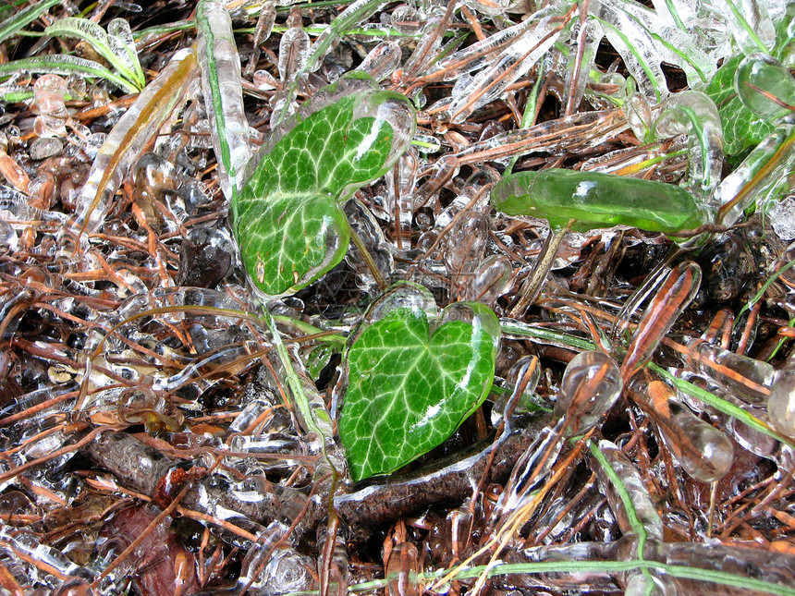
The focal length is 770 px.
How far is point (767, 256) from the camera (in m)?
0.202
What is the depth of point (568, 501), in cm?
18.2
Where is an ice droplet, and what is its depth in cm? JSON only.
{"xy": [698, 445], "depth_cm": 15.9}
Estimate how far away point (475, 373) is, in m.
0.176
